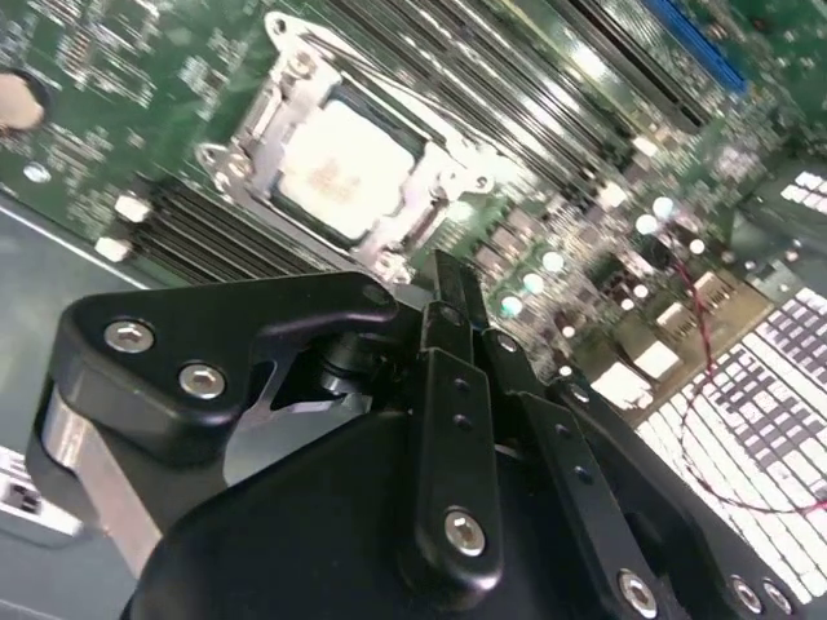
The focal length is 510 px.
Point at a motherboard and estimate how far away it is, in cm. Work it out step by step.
Pixel: (573, 145)
Edges: (27, 206), (742, 206)
Span in pixels = 742 − 27 = 715 px
Actual span ≈ 30.5 cm
Distance = focal length × actual span / span in pixels = 510 × 30.5 / 715 = 21.8 cm
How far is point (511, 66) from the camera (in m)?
0.190
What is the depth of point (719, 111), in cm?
20.1
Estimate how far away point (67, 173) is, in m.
0.206
